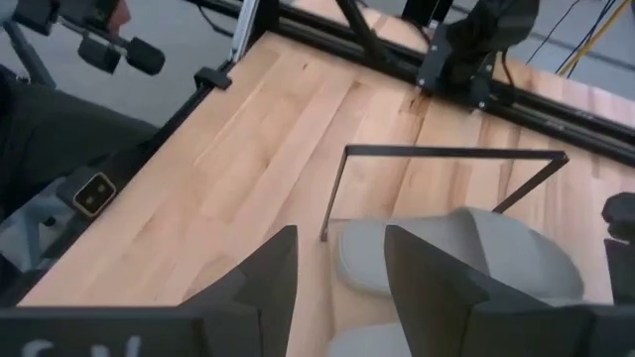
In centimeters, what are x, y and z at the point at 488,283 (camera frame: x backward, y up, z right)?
(-6.7, -2.2, 3.7)

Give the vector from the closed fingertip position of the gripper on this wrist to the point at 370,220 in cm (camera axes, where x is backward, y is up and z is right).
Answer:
(-23.6, -2.5, 4.9)

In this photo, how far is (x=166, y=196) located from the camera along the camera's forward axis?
41.7cm

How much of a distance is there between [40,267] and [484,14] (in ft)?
2.113

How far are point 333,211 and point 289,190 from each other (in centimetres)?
6.7

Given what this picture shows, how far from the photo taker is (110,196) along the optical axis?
1.302 feet

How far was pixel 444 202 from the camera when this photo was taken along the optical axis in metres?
0.454

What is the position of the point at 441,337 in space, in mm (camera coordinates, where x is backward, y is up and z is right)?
(-70, -34, 28)

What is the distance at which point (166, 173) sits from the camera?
17.12 inches

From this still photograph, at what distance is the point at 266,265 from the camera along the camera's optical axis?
7.4 cm

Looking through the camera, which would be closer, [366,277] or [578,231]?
[366,277]

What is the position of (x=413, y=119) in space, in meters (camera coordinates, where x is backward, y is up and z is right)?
(-0.534, 0.101, 0.164)

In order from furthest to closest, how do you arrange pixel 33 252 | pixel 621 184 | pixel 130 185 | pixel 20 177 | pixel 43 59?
1. pixel 43 59
2. pixel 33 252
3. pixel 20 177
4. pixel 621 184
5. pixel 130 185

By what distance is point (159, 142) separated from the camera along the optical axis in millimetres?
459

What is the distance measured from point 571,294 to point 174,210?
1.485 feet

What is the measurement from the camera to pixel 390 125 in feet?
1.709

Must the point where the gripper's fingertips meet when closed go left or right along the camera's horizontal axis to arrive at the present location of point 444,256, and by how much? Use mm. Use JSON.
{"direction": "right", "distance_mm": 22}

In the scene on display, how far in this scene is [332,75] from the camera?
1.869ft

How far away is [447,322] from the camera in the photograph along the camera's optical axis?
67 mm

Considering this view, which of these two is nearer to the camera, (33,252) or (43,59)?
(33,252)

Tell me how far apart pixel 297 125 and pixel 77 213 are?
307mm

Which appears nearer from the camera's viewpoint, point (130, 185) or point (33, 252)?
point (130, 185)

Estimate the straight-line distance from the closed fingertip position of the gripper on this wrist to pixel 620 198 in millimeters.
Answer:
239

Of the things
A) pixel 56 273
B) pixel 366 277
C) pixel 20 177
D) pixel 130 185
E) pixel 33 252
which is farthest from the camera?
pixel 33 252

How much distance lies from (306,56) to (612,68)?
2.699 m

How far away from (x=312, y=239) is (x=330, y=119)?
20.6cm

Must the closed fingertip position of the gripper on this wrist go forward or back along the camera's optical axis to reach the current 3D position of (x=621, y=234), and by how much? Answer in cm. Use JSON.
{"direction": "forward", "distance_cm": 13.0}
